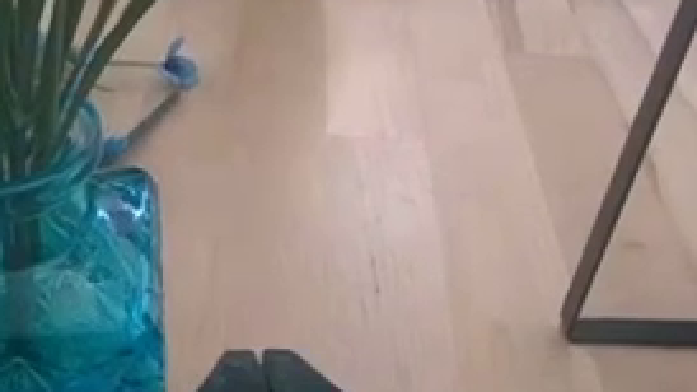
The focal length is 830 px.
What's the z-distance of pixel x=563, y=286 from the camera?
~0.335 meters
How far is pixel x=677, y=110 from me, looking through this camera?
~0.437 meters
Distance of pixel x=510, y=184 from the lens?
~0.385 meters
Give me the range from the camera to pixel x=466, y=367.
~0.299 meters
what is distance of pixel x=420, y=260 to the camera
~0.341 meters
